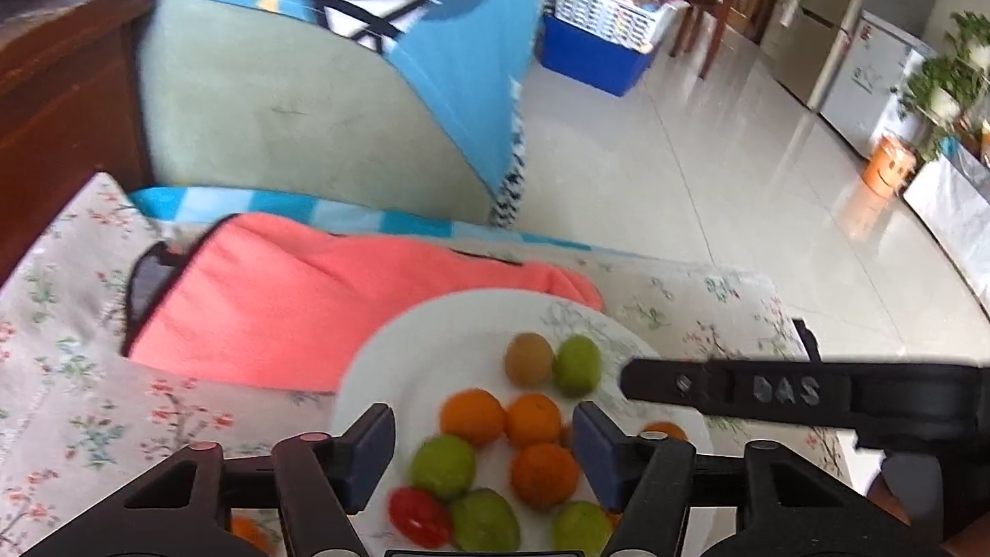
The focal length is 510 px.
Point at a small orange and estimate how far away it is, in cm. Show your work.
Location: (472, 415)
Edges: (444, 403), (504, 428)
Span in the image = √((504 - 444)² + (428 - 403)²) = 65 px
Real span ≈ 3.1 cm
Depth = focal length × real span / span in the image = 510 × 3.1 / 65 = 24.3 cm
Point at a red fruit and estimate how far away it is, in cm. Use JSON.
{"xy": [423, 519], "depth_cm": 19.4}
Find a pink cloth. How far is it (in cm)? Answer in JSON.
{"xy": [275, 301], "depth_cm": 26.6}
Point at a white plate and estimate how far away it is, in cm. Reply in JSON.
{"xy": [449, 344], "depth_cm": 28.9}
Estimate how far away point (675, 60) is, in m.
2.34
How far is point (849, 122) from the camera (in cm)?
213.5
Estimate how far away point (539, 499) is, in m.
0.22
